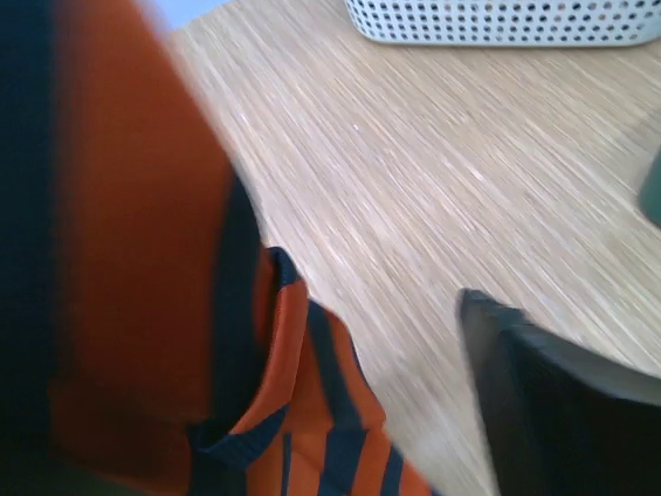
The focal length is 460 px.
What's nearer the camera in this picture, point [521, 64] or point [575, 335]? Point [575, 335]
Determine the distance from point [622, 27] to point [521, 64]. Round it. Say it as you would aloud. Eight centimetres
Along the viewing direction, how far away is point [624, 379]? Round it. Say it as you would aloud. Eight centimetres
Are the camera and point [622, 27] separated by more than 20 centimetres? Yes
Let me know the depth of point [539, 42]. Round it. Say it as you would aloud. Forty centimetres
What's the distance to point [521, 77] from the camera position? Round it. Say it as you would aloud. Forty centimetres
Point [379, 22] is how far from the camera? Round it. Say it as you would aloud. Forty-three centimetres
